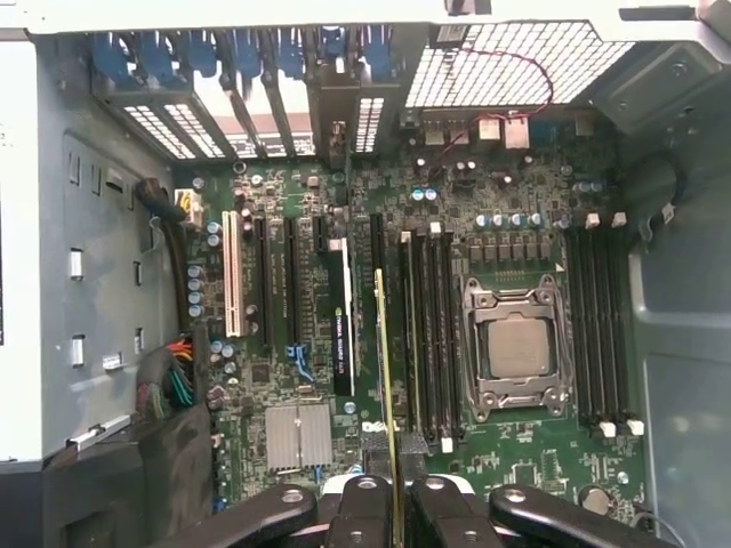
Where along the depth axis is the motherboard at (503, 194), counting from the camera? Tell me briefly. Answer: About 334mm.
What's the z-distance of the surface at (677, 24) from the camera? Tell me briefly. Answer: 204mm.
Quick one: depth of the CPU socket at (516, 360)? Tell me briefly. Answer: 320mm from the camera.
